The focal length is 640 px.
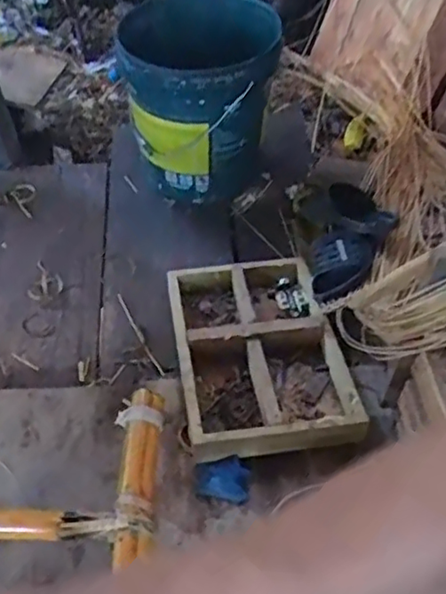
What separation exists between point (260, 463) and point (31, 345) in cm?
45.6

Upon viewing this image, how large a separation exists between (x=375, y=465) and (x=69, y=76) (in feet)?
5.977

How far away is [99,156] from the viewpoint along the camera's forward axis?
5.593 feet

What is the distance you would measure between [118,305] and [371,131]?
909mm

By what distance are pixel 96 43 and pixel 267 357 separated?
1420mm

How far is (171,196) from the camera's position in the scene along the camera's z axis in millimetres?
1340

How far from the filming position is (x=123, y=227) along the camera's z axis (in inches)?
50.89

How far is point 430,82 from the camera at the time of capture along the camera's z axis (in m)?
1.530

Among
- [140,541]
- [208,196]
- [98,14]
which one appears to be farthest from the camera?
[98,14]

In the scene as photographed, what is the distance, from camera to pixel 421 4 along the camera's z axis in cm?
155.3

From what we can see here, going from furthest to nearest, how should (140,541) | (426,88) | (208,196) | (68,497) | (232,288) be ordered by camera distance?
1. (426,88)
2. (208,196)
3. (232,288)
4. (68,497)
5. (140,541)

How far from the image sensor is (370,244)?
111.1cm

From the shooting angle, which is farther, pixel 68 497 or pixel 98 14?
pixel 98 14

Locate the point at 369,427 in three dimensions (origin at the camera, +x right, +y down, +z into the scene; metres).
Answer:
(0.208, 0.186, 0.917)

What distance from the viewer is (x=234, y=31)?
49.27 inches

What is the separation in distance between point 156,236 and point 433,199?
1.761 ft

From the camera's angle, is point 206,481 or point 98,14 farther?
point 98,14

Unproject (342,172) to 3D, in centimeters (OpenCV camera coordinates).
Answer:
(24.5, -25.4, 132.9)

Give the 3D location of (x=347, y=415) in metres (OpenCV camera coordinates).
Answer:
(0.179, 0.171, 0.925)

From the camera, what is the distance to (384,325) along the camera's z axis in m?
0.833

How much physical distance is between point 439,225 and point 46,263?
2.366 feet

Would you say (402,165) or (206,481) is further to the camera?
(402,165)

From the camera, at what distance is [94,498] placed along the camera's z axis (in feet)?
2.965
